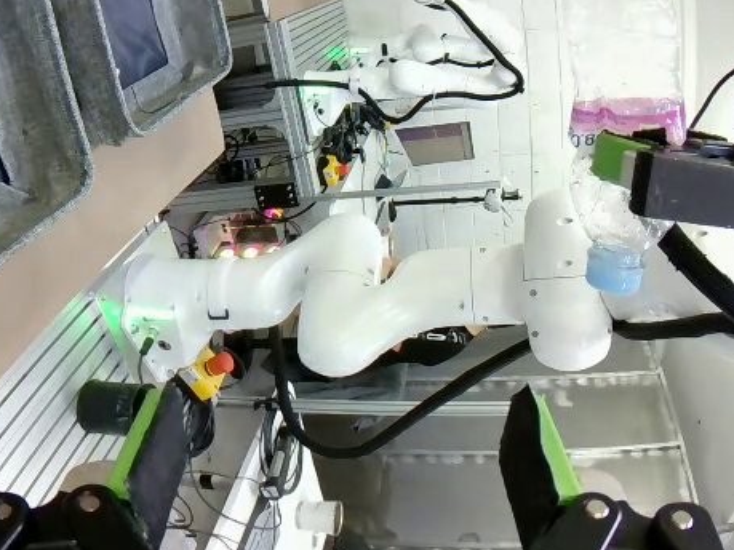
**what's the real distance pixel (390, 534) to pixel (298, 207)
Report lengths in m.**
About 1.873m.

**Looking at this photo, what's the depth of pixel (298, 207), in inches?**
About 82.3in.

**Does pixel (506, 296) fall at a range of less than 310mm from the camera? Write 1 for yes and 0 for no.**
0

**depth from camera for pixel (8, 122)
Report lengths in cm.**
About 44.1cm.

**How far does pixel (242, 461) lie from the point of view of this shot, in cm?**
About 110.2cm.

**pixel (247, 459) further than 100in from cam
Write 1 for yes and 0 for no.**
0

